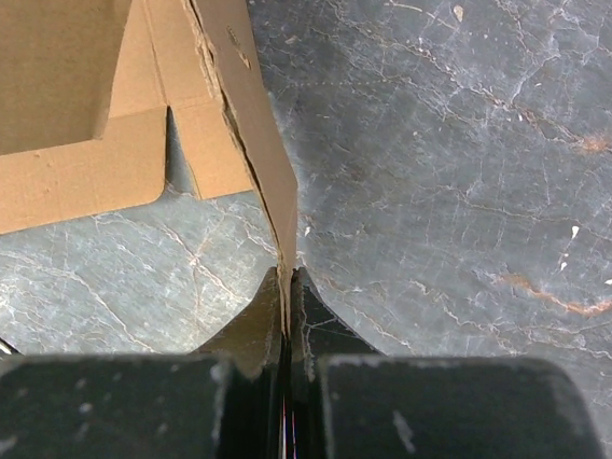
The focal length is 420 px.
**the depth at the spot at pixel x=420, y=341? A rough figure will do.**
30 cm, roughly.

**Check: the spot at pixel x=496, y=134 nearer than 50 cm to camera? True or false?**
True.

**What's the depth to the spot at pixel x=83, y=165? A rough figure will do.**
About 26 cm.

**Depth reading at the spot at pixel x=361, y=313? A rough figure will do.**
29 cm, roughly.

**Tell me the distance from the camera to the spot at pixel x=473, y=263. A rough figure will do.**
Around 29 cm.

**Could you estimate how far the spot at pixel x=379, y=344 is from the camera? A rough figure will do.**
Estimated at 30 cm.

**What is the distance between the camera and the spot at pixel x=524, y=226? A rough figure will do.**
About 28 cm.

